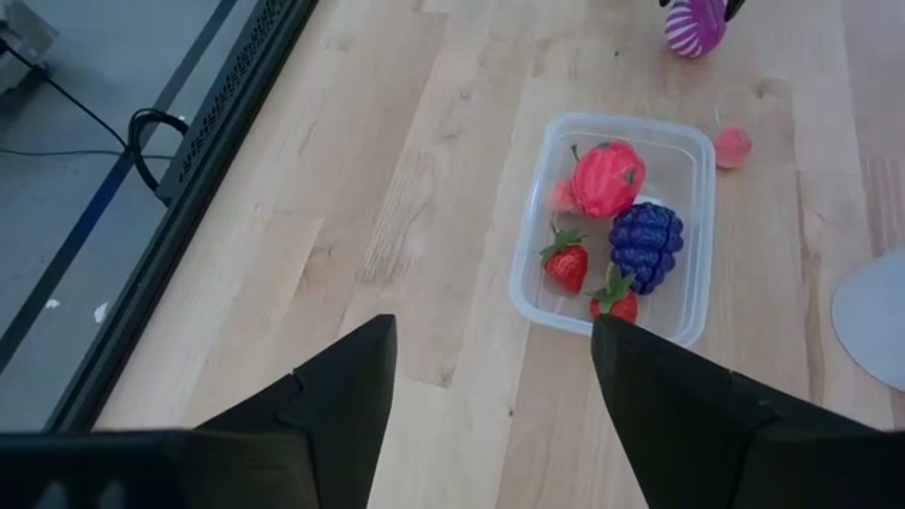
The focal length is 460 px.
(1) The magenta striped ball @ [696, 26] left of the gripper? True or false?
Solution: False.
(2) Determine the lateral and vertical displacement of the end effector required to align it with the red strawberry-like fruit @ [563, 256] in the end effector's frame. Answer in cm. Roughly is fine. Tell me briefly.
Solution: The gripper should go 7 cm right and 5 cm down.
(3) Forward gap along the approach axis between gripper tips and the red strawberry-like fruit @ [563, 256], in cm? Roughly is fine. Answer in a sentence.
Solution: The gripper's remaining advance to be level with the red strawberry-like fruit @ [563, 256] is 21 cm.
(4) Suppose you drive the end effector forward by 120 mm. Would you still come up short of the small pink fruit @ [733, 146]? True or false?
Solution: True.
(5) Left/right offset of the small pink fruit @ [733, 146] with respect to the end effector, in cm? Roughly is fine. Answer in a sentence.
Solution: The left-right offset of the small pink fruit @ [733, 146] with respect to the end effector is 21 cm right.
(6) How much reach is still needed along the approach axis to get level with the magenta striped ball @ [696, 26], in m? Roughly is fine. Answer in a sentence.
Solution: The magenta striped ball @ [696, 26] lies ahead of the gripper tips, along the gripper axis, by 0.35 m.
